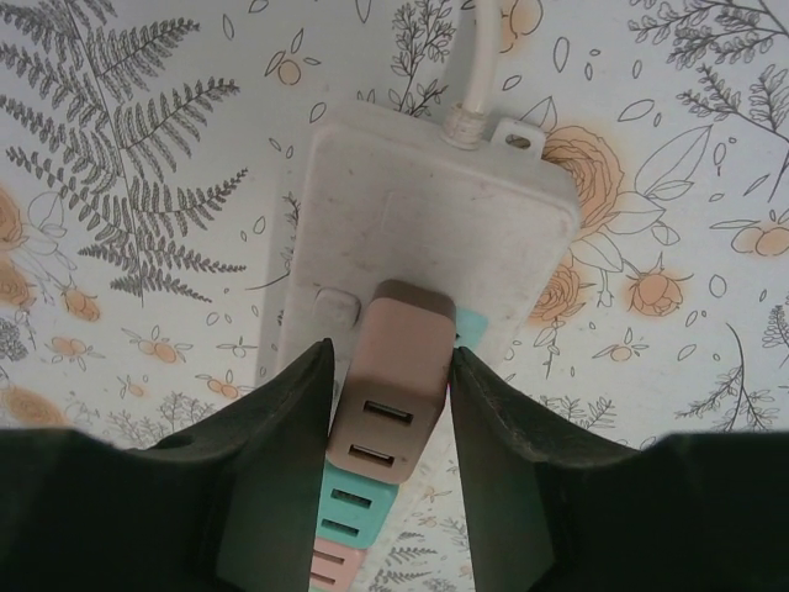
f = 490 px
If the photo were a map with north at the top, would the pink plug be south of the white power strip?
Yes
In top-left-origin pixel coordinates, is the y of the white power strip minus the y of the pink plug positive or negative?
Negative
